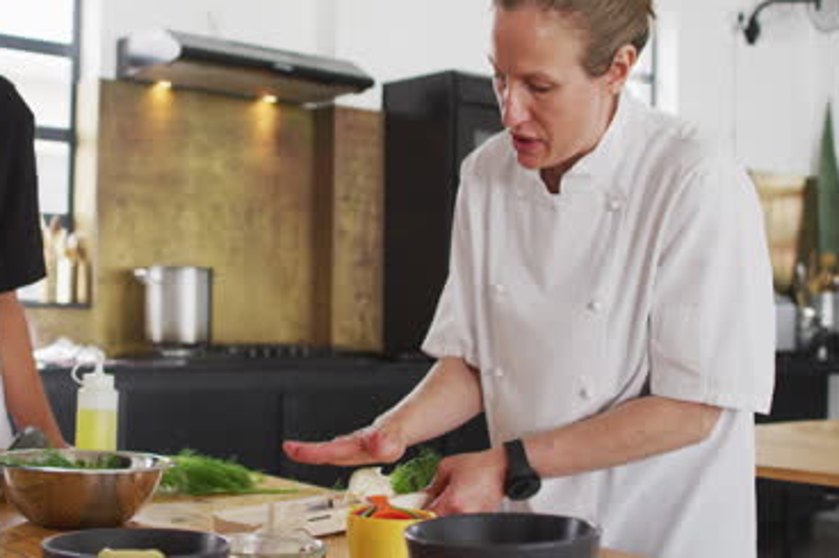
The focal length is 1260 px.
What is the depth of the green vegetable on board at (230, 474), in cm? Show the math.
Edges: (161, 479), (290, 491)
Real span ≈ 19.1 cm
Apparent span = √((290 - 161)² + (491 - 479)²) = 130 px
Distance = focal length · real span / apparent span = 1260 · 19.1 / 130 = 185.1 cm
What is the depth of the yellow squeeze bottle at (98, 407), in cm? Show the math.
Edges: (98, 352), (102, 450)
Real span ≈ 13.9 cm
Apparent span = √((102 - 98)² + (450 - 352)²) = 98 px
Distance = focal length · real span / apparent span = 1260 · 13.9 / 98 = 178.7 cm
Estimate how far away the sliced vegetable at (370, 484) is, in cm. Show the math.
Edges: (347, 489), (391, 485)
Real span ≈ 6.5 cm
Apparent span = √((391 - 347)² + (489 - 485)²) = 44 px
Distance = focal length · real span / apparent span = 1260 · 6.5 / 44 = 186.1 cm
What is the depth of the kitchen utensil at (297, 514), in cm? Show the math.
Edges: (214, 528), (350, 508)
Real span ≈ 16.7 cm
Apparent span = √((350 - 214)² + (528 - 508)²) = 137 px
Distance = focal length · real span / apparent span = 1260 · 16.7 / 137 = 153.6 cm
